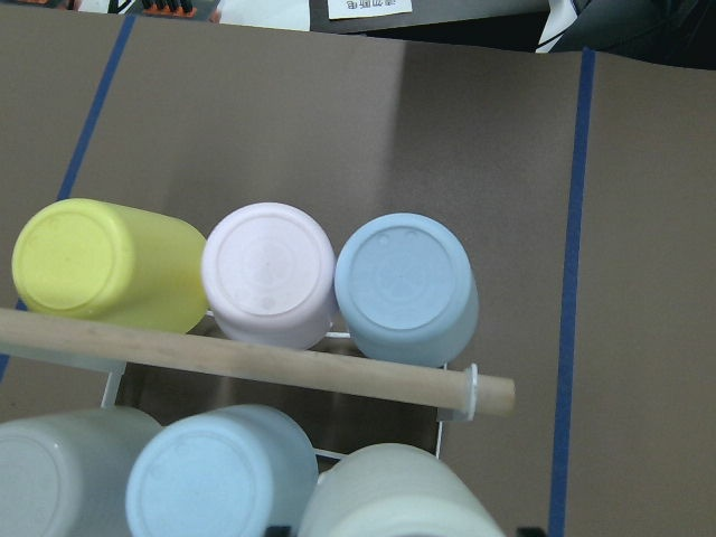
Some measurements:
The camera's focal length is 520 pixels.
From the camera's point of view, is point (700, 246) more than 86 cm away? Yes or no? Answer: no
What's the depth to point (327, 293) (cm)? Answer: 22.7 cm
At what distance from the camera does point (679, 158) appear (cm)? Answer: 39.5 cm
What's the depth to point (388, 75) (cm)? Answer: 43.4 cm
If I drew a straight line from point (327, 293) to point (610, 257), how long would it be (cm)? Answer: 24.7 cm
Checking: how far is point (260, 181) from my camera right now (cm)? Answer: 41.2 cm
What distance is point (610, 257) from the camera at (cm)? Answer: 37.6 cm
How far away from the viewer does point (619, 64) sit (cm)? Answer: 42.2 cm
